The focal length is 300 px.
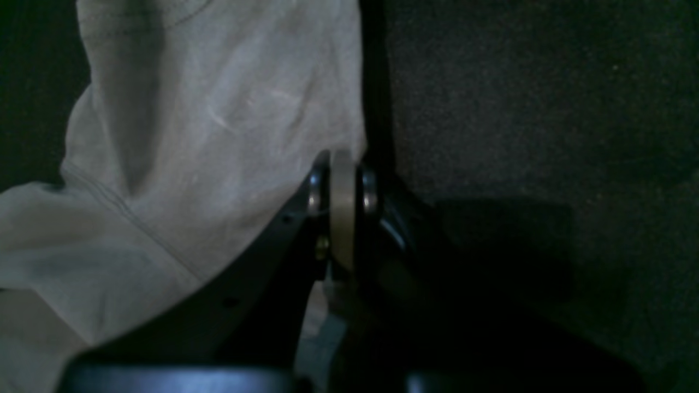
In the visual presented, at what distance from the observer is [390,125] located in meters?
0.117

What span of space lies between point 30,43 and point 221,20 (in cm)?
14.6

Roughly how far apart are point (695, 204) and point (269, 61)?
0.158m

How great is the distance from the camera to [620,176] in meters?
0.097

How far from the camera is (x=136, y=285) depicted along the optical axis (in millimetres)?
145

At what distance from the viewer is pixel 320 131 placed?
122 millimetres

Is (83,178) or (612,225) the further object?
(83,178)

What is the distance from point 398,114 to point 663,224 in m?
0.094

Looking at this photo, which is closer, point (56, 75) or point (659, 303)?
point (659, 303)

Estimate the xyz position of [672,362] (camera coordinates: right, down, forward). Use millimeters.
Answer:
(106, 54, 96)

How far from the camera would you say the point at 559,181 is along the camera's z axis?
10.2 cm

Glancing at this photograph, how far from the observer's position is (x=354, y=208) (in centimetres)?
9.2

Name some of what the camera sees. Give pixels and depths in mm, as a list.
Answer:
- T-shirt (191, 136): 138 mm

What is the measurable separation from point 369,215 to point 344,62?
63mm

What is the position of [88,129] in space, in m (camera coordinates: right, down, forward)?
(-0.132, -0.034, 0.150)

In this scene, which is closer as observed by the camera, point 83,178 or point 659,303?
point 659,303

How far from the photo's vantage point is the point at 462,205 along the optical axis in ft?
0.365

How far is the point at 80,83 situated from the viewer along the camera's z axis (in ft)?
0.548
